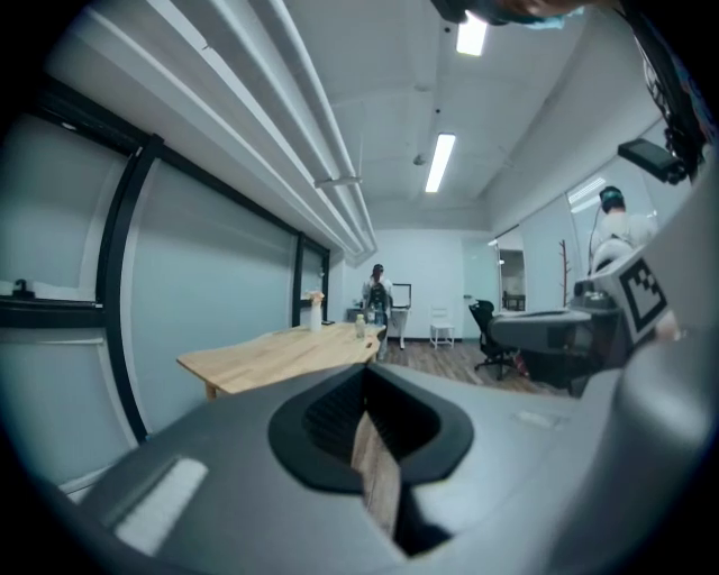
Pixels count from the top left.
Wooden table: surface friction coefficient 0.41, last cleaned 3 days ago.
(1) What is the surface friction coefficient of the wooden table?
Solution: 0.41
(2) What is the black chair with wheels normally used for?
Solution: Sitting at a desk
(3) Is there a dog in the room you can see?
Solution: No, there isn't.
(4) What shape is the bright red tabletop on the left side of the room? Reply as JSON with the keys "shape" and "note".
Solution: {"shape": "long, with an irregular edge", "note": "The tabletop is light wood, not bright red."}
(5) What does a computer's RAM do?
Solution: Temporarily holds data in use
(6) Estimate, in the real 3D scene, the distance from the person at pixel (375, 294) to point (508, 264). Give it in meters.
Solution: 3.15 m.
